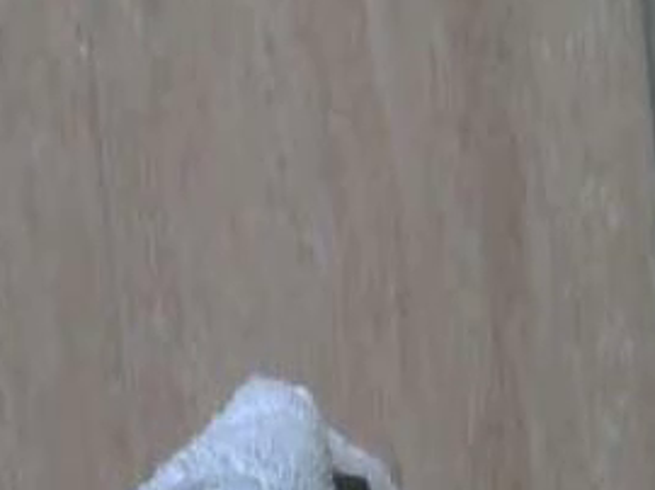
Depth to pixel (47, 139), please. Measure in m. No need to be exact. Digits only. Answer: 0.33
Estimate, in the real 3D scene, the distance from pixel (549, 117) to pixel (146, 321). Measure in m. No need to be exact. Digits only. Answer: 0.20
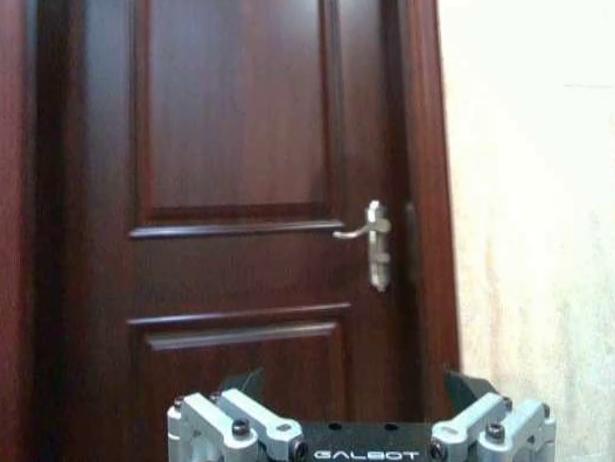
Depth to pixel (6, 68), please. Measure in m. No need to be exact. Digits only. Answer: 0.71
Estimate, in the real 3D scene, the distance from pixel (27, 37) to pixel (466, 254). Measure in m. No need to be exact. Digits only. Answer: 0.87
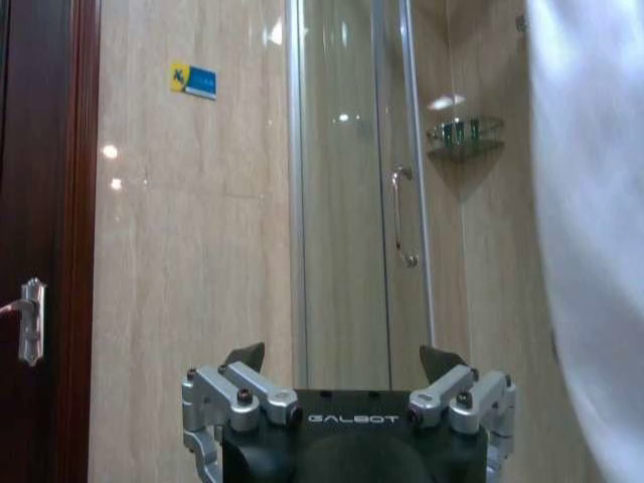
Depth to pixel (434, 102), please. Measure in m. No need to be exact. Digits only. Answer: 1.51
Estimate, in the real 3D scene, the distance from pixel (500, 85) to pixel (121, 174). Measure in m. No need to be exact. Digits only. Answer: 1.43
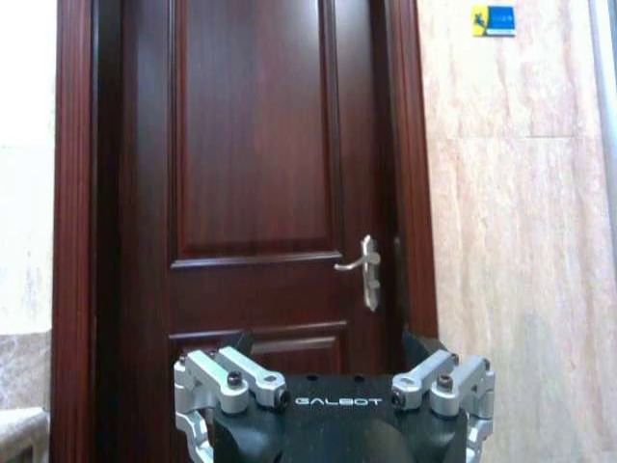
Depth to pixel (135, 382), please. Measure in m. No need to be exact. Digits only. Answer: 0.75
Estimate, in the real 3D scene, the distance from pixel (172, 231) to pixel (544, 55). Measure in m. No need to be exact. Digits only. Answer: 1.04
